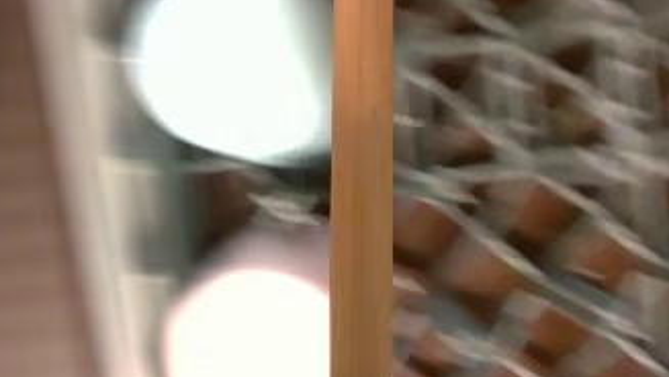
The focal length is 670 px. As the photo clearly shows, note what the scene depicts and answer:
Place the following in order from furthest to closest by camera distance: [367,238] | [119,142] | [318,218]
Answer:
1. [318,218]
2. [119,142]
3. [367,238]

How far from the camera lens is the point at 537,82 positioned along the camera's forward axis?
28.9 centimetres

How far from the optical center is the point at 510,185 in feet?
0.968

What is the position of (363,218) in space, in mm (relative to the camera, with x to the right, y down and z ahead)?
(3, 4, 80)

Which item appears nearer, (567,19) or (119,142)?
(119,142)

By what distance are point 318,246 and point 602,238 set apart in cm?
14.1

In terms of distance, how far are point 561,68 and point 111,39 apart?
0.605 ft

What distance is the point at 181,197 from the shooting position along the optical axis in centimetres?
28.3

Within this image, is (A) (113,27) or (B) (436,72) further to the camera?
(B) (436,72)

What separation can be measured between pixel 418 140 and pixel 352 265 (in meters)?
0.216

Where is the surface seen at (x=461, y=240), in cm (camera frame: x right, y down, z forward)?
(5.8, 2.4, 30.0)

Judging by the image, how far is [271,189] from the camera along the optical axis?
0.287 meters

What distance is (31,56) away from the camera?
11.75 inches

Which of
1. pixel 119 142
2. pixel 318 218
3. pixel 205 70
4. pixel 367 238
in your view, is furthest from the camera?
pixel 318 218

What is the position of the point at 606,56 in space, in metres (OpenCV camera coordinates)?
(0.117, -0.056, 0.287)

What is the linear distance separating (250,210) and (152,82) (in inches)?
4.16

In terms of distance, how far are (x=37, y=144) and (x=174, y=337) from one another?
143 mm

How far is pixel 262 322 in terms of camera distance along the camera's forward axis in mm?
203

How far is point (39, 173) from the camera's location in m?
0.299

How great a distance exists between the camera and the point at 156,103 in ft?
0.660

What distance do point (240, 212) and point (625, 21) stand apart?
7.28 inches

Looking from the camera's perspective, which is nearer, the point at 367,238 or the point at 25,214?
the point at 367,238

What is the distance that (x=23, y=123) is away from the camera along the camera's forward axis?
0.980 feet
